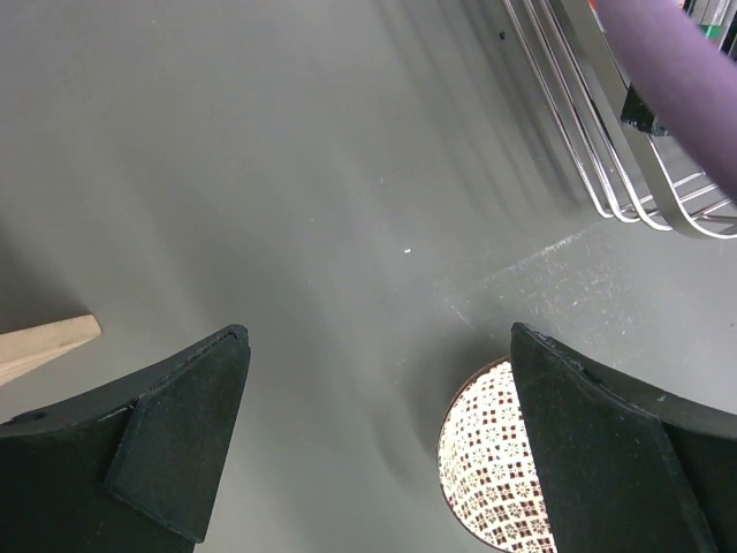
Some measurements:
How far would my fingertips travel in a straight line to get to the rack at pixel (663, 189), in inches? Roughly is fine. Write numbers in words.
Answer: six inches
